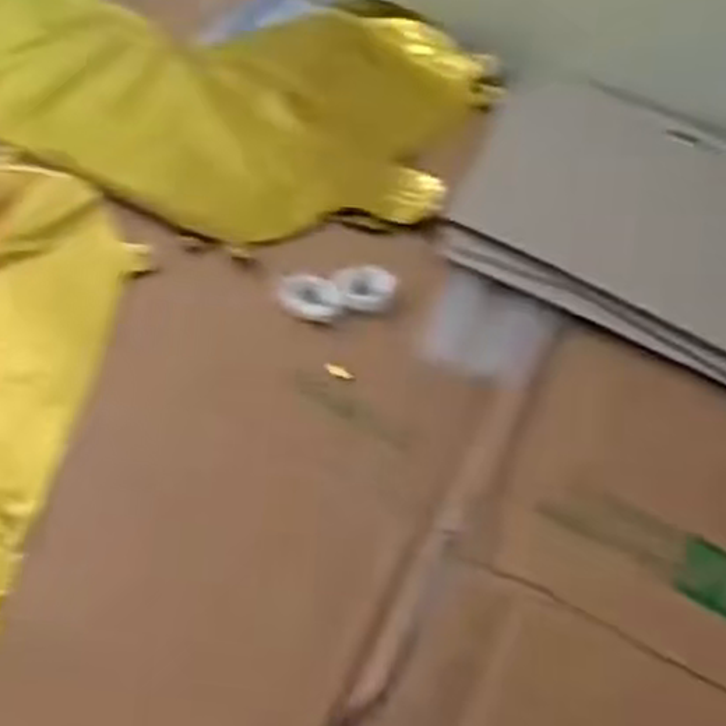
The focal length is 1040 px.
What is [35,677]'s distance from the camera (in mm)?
397

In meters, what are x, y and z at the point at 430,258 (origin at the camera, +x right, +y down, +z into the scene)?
(0.034, -0.056, 0.562)

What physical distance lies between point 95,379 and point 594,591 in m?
0.239

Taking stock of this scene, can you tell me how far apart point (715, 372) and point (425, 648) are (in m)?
0.221

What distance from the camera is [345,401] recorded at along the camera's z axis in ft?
1.671

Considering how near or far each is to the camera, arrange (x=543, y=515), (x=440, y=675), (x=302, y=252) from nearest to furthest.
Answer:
1. (x=440, y=675)
2. (x=543, y=515)
3. (x=302, y=252)

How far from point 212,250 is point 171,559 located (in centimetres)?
17.0

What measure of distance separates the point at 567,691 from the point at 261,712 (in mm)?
123

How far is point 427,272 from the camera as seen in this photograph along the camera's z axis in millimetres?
556

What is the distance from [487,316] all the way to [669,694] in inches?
7.58

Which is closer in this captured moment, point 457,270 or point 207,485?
point 207,485

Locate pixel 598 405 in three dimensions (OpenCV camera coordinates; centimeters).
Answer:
(11.1, 1.9, 54.0)

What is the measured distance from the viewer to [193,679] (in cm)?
41.8

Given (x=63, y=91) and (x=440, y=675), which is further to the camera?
(x=63, y=91)

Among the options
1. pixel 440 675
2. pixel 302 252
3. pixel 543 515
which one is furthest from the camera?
pixel 302 252

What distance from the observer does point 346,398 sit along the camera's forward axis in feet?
1.672

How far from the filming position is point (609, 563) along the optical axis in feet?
1.603

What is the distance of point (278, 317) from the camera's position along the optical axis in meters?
0.523

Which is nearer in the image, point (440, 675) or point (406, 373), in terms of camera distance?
point (440, 675)

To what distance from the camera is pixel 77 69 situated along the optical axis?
0.607 meters

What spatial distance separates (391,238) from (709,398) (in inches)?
6.88

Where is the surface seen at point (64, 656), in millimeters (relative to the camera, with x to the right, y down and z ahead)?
(-118, 117, 406)

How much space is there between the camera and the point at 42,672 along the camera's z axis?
0.399m
